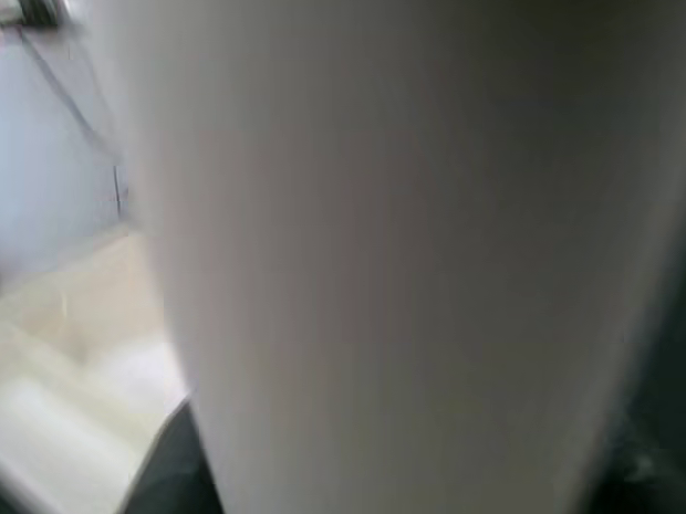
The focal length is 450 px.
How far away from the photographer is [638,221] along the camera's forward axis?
4.6 centimetres

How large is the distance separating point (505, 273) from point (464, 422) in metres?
0.022

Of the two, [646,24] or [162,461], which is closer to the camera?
[646,24]

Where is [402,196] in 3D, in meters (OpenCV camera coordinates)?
(0.006, -0.006, 0.043)

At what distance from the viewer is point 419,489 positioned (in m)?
0.064

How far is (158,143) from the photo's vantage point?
0.050m

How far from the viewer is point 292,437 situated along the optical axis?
2.43 inches

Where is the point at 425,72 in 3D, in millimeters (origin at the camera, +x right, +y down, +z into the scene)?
(7, -16, 38)

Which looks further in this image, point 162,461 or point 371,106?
point 162,461

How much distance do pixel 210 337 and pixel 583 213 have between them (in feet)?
0.155

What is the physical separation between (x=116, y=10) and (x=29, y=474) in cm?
24.5

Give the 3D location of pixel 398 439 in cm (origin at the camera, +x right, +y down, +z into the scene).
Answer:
(0.7, 2.4, 5.9)

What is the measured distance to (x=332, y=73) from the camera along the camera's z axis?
0.041 meters

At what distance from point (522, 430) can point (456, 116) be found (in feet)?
0.129

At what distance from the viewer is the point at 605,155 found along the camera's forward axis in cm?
4.0

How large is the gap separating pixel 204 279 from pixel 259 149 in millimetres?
20

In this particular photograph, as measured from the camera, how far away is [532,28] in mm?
35

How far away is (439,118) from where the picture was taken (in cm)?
3.9

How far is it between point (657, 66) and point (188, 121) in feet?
0.147

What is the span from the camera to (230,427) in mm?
66
